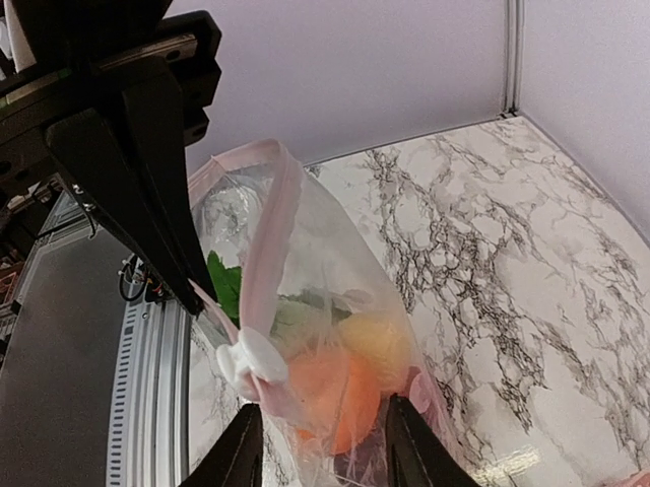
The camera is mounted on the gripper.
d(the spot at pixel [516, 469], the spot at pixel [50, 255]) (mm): 1016
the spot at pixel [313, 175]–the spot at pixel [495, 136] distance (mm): 372
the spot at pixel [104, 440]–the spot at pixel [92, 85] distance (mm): 495
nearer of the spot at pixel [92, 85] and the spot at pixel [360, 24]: spot at pixel [92, 85]
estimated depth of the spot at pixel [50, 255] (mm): 721
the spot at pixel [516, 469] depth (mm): 263
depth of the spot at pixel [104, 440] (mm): 376
